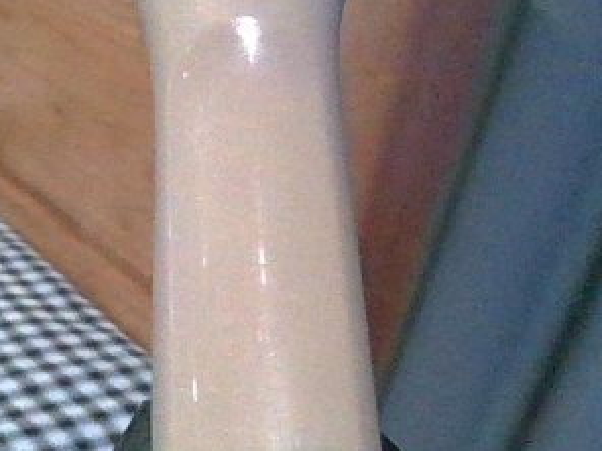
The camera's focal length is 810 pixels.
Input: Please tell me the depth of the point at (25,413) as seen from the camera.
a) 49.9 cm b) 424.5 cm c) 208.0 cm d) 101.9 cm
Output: a)
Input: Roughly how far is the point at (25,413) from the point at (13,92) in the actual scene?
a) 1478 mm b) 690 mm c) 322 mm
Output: c)
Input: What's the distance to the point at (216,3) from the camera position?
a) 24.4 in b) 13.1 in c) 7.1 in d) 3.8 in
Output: d)
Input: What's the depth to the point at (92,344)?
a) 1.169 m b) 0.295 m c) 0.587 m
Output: c)
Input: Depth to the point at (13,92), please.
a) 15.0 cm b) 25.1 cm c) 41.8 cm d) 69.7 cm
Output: d)
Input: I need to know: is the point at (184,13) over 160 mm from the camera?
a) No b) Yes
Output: a)
